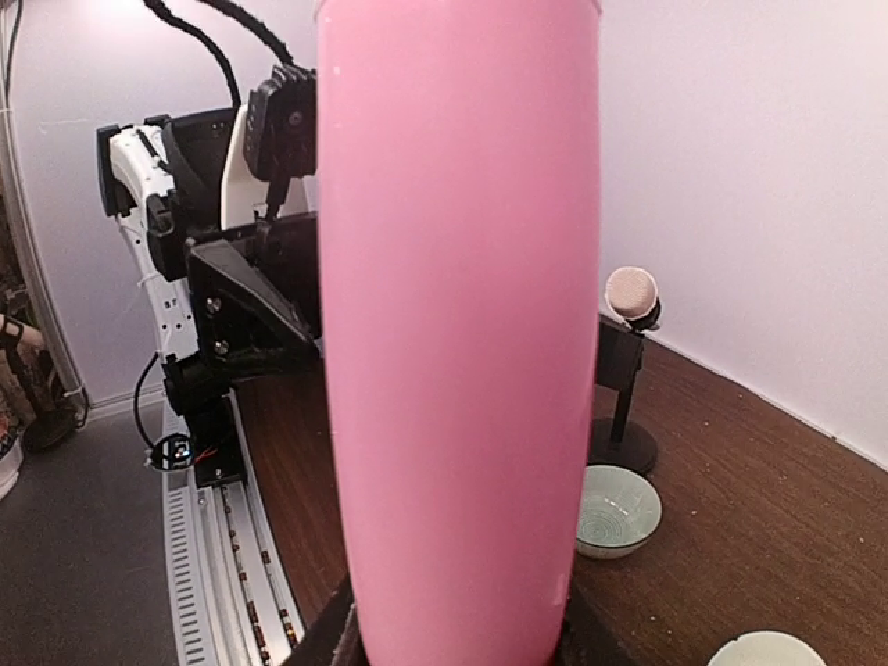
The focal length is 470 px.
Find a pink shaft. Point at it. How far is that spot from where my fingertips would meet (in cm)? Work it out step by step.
Where the fingertips would meet: pixel (458, 581), depth: about 9.2 cm
Pink shaft: pixel (461, 190), depth: about 4.7 cm
Forward = object depth - fingertip depth = 4.7 - 9.2 = -4.5 cm
Right of the fingertips: about -0.1 cm
Down from the fingertips: about -6.9 cm
Distance = sqrt(forward^2 + right^2 + down^2) = sqrt((-4.5)^2 + (-0.1)^2 + (-6.9)^2) = 8.2 cm
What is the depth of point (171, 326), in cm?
49.6
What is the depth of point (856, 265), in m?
0.478
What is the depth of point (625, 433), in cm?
56.3
